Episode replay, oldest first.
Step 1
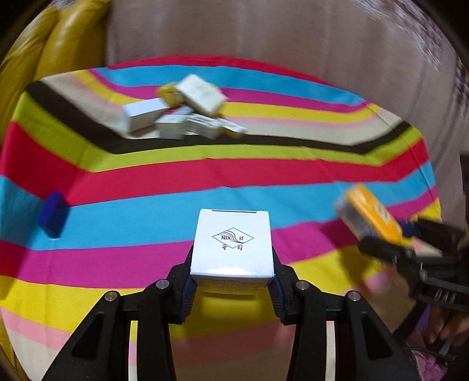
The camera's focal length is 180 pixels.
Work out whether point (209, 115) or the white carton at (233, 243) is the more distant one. Point (209, 115).
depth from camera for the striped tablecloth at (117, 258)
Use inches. 5.3 inches or so.
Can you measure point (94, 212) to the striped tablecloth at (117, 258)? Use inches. Approximately 2.9 inches.
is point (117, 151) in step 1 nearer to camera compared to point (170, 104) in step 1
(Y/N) Y.
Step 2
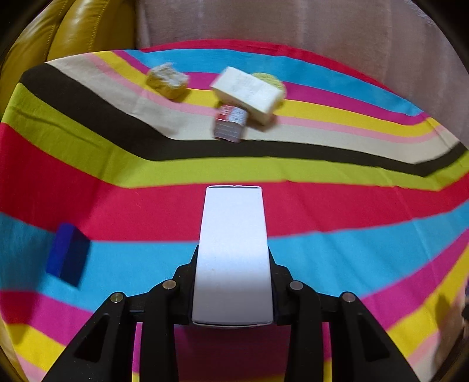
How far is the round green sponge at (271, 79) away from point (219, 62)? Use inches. Best guess: 4.3 inches.
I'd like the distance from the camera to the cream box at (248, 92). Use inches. Estimated at 9.1 inches.
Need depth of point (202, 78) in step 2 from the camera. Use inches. The camera is 11.1 inches from point (202, 78) in step 2.
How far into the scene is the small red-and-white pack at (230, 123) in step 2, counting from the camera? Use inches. About 8.5 inches.
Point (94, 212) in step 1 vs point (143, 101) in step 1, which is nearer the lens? Point (94, 212) in step 1 is the nearer one.
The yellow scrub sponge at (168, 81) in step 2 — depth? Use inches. 8.8 inches from the camera.
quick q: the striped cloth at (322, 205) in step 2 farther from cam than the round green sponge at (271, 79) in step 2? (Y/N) N.
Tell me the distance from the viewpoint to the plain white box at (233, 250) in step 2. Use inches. I'd estimate 3.5 inches.
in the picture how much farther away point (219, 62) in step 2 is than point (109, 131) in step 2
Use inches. 5.0 inches farther.
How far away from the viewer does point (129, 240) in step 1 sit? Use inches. That's 5.9 inches.
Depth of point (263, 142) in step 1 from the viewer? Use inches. That's 12.5 inches.
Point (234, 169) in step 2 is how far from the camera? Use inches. About 7.8 inches from the camera.
